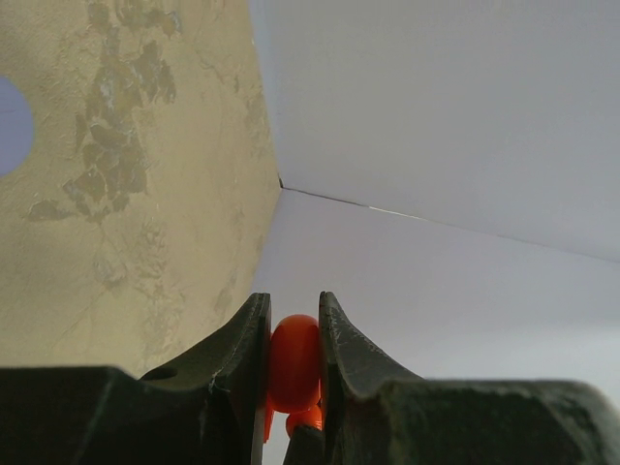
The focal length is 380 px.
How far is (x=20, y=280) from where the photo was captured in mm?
219

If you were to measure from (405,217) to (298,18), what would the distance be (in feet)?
1.734

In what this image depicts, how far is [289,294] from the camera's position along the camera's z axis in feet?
2.663

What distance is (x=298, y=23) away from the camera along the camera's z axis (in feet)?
1.588

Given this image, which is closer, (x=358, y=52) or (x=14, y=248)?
(x=14, y=248)

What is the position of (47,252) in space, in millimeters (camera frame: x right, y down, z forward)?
(-168, 10, 234)

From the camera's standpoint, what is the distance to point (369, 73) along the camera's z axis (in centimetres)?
53.2

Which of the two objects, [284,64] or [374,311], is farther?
[374,311]

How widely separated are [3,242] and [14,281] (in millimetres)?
26

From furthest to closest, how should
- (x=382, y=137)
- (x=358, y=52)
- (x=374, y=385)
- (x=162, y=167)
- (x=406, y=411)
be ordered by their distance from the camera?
1. (x=382, y=137)
2. (x=358, y=52)
3. (x=162, y=167)
4. (x=374, y=385)
5. (x=406, y=411)

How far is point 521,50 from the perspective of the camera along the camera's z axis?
1.467 feet

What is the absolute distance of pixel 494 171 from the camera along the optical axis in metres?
0.667

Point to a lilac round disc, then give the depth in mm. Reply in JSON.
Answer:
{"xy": [12, 126], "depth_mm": 171}

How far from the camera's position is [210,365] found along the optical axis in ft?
0.257

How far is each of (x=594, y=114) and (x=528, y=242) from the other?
421mm

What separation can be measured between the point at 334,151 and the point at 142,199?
0.462 meters

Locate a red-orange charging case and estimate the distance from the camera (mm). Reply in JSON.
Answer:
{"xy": [294, 360], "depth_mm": 129}

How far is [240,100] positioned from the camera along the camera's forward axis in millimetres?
495

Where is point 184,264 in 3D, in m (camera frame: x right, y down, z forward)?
(-0.153, 0.034, 0.442)
